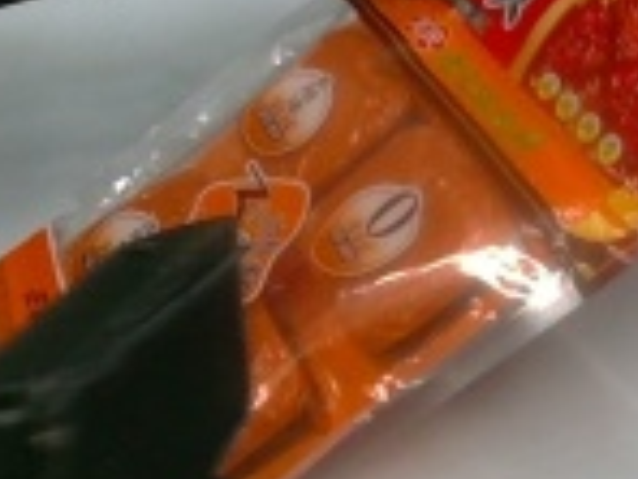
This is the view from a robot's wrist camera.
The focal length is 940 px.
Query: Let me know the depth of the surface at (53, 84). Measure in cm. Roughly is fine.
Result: Depth: 51 cm.
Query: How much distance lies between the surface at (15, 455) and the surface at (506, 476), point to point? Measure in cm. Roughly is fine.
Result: roughly 24 cm
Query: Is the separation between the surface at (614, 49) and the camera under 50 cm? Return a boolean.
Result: true
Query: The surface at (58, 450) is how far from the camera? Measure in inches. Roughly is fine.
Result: Maybe 3 in.
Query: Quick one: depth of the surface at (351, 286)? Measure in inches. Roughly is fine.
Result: I'd say 11 in.
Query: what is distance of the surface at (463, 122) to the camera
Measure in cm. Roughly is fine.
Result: Looks like 30 cm.
